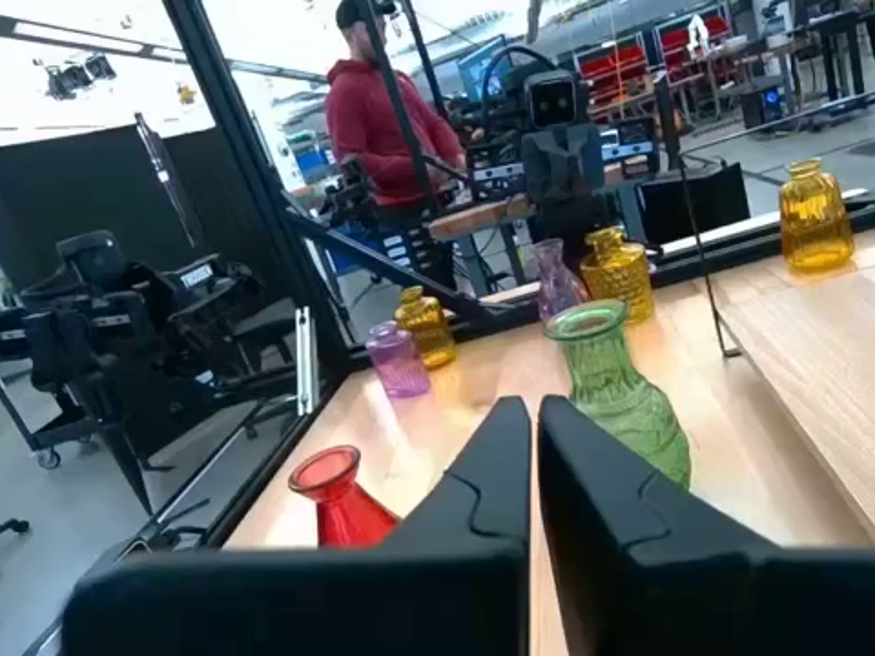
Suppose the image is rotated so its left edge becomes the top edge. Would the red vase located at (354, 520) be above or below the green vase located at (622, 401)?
above
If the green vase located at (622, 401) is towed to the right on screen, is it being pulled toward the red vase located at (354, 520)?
no
